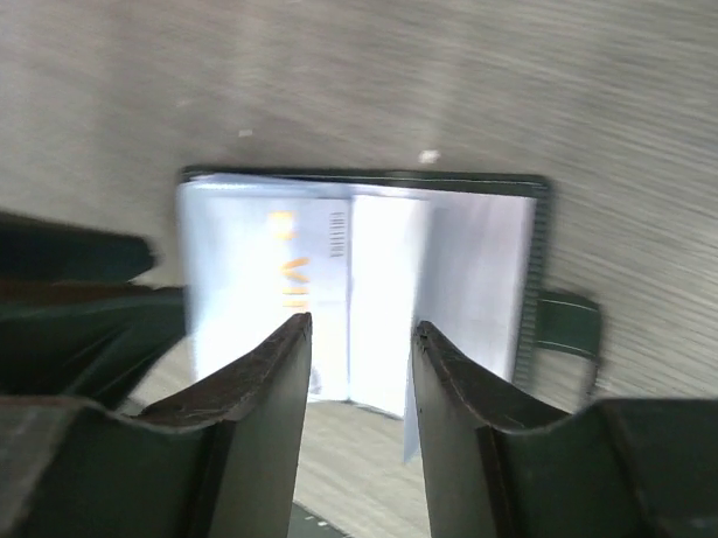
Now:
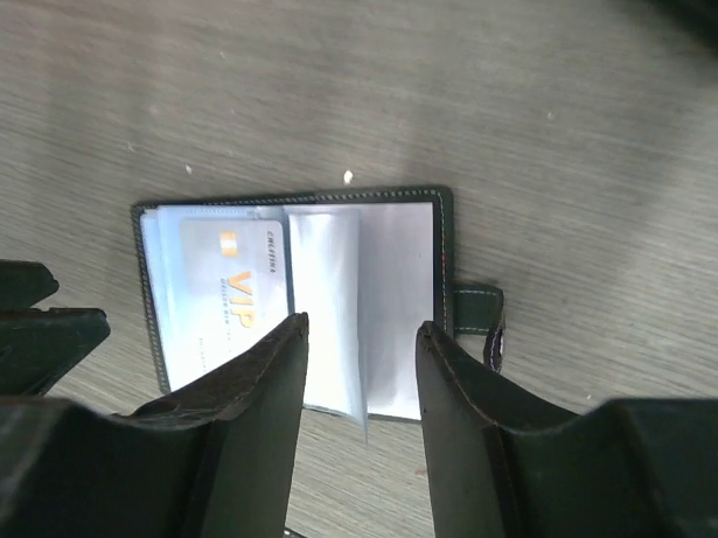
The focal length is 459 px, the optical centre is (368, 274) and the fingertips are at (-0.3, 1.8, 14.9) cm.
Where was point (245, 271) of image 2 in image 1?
[301, 256]
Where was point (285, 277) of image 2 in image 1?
[345, 266]
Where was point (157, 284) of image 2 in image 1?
[193, 260]
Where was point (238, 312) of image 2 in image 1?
[287, 302]
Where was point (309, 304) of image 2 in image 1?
[369, 298]
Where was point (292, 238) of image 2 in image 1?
[355, 222]
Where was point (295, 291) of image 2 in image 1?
[355, 282]
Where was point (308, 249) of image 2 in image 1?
[374, 236]
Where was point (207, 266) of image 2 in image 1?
[256, 247]
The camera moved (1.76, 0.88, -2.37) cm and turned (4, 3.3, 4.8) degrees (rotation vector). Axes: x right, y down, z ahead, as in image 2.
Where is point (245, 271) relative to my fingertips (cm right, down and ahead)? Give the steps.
In image 1: (301, 256)
Lens distortion: small
Corrected for the turn = (301, 256) rotated by (-4, -3.3, -4.8) degrees = (274, 295)
Parallax in x = 274 - 245 = 29 px
Pixels from centre = 274 - 368 = -94 px
Depth = (focal length * move right - pixels from centre * move ahead) / parallax = (459 * 1.76 - (-94) * (-2.37)) / 29 = (807.84 - 222.78) / 29 = 585.06 / 29 = 20.2 cm
Right of the camera = (x - centre x) * depth / focal length = (245 - 368) * 20.2 / 459 = -5.4 cm
Down from the camera = (y - centre y) * depth / focal length = (271 - 274) * 20.2 / 459 = -0.1 cm
Offset = (right, down, depth) - fingertips = (-5.4, -0.1, 20.2) - (-0.3, 1.8, 14.9) = (-5.1, -1.9, 5.3) cm
Is that point where the fingertips would close? no
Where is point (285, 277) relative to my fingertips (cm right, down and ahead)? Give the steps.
In image 1: (345, 266)
Lens distortion: small
Corrected for the turn = (345, 266) rotated by (-4, -3.3, -4.8) degrees = (319, 301)
Parallax in x = 319 - 285 = 34 px
Pixels from centre = 319 - 368 = -49 px
Depth = (focal length * move right - pixels from centre * move ahead) / parallax = (459 * 1.76 - (-49) * (-2.37)) / 34 = (807.84 - 116.13) / 34 = 691.71 / 34 = 20.3 cm
Right of the camera = (x - centre x) * depth / focal length = (285 - 368) * 20.3 / 459 = -3.7 cm
Down from the camera = (y - centre y) * depth / focal length = (277 - 274) * 20.3 / 459 = 0.1 cm
Offset = (right, down, depth) - fingertips = (-3.7, 0.1, 20.3) - (-0.3, 1.8, 14.9) = (-3.4, -1.7, 5.4) cm
Is that point where the fingertips would close? no
